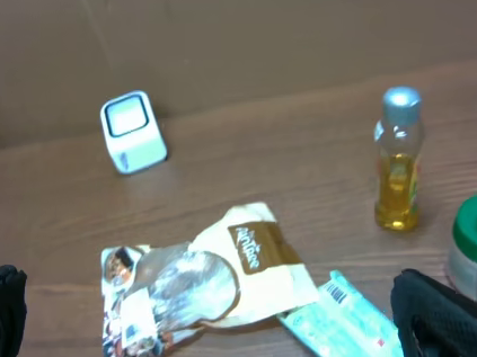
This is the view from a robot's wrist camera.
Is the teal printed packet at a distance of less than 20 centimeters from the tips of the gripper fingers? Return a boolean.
false
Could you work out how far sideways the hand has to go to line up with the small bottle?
16.9 centimeters to the right
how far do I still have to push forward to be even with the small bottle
24.8 centimeters
